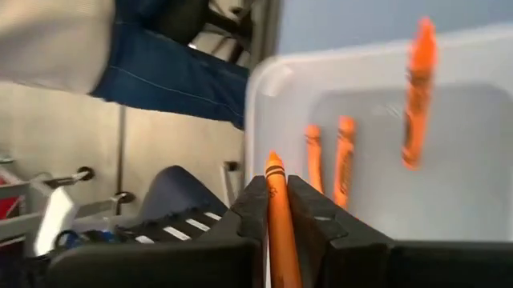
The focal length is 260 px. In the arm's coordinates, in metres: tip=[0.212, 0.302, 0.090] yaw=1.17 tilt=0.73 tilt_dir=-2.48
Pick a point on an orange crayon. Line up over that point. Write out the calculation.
Orange crayon: at (276, 216)
Going straight down, the gripper lands at: (343, 168)
Offset right in the picture ≈ 0.012 m, after correcting for the viewing angle (in raw pixels, the point is left of the landing spot)
Offset up in the picture ≈ -0.005 m
Picture right, in the arm's axes = (cos(yaw), sin(yaw)) = (cos(1.17), sin(1.17)) = (0.390, 0.921)
Picture up, in the arm's axes = (-sin(yaw), cos(yaw)) = (-0.921, 0.390)
Move = offset right × picture right + offset up × picture up = 0.012 × (0.390, 0.921) + (-0.005) × (-0.921, 0.390) = (0.009, 0.009) m
Target = tip + move = (0.212, 0.302) + (0.009, 0.009) = (0.221, 0.311) m
Length of the move = √(0.009² + 0.009²) = 0.013 m
Lined up before the move (within 0.02 m)? 0.013 < 0.02, so yes
